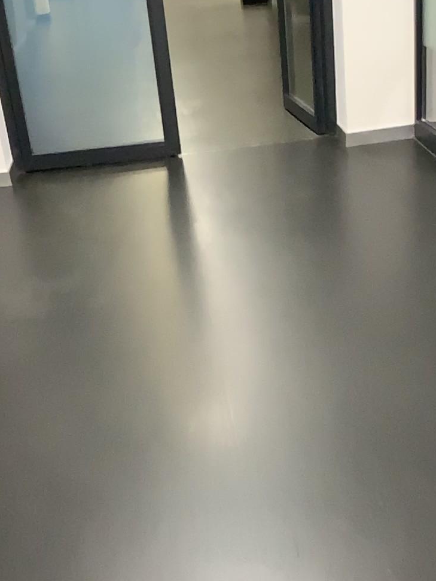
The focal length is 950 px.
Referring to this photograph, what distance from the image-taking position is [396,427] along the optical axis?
8.53 feet

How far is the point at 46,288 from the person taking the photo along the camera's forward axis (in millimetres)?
3853

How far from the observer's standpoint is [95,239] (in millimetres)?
4341

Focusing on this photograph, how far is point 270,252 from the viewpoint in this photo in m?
3.95

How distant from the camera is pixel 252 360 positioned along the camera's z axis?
10.0 feet

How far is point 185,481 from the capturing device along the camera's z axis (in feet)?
8.09

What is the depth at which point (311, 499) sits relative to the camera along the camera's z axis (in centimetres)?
234

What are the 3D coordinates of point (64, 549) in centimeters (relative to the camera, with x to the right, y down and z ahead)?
(-37, 62, 226)

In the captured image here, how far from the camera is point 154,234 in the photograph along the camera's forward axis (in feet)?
14.1

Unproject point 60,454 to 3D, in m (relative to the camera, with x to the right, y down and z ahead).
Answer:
(-0.44, 0.46, 2.66)

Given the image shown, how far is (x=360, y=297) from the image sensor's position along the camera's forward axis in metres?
3.43
